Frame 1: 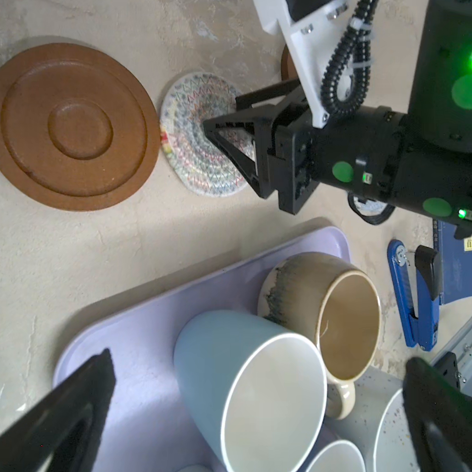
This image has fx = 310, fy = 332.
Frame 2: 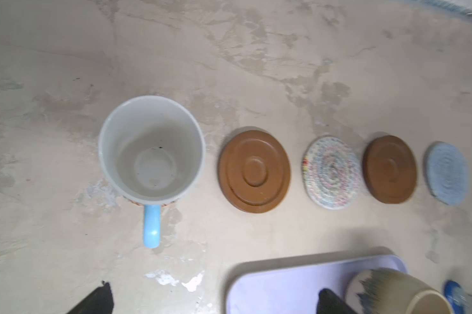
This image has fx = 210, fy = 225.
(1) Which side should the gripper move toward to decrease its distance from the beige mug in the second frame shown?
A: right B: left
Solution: A
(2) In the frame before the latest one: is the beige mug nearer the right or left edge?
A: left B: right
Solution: B
